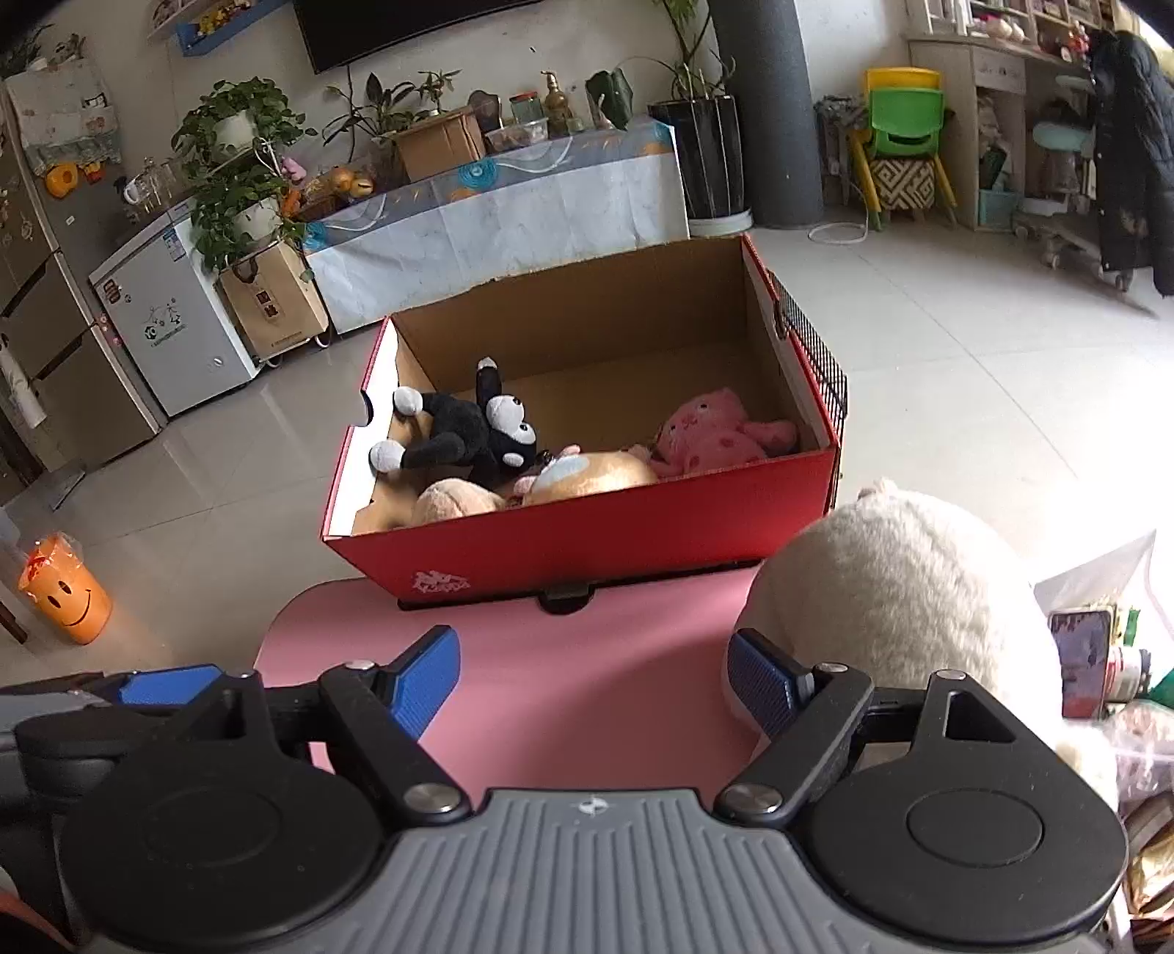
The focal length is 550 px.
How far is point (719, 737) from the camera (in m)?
0.294
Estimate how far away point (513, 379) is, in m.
0.529
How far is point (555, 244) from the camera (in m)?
1.534
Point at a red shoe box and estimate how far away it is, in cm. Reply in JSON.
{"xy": [601, 346], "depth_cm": 50.0}
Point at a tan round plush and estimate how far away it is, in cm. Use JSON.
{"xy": [577, 475], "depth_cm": 36.2}
